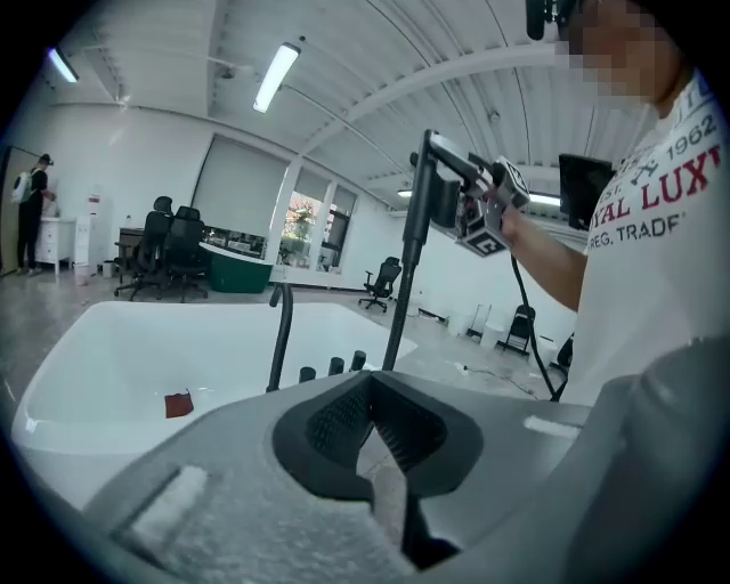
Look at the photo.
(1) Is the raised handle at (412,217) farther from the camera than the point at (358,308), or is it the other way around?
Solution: Probably the point at (358,308).
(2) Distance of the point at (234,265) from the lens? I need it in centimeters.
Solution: It's 223.0 cm away.
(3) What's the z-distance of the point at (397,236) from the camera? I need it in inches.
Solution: Maybe 194.6 in.
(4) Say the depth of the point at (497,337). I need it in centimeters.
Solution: Roughly 265.9 cm.
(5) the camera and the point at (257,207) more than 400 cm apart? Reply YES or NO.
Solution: NO
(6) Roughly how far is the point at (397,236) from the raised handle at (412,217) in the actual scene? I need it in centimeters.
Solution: ~504.2 cm
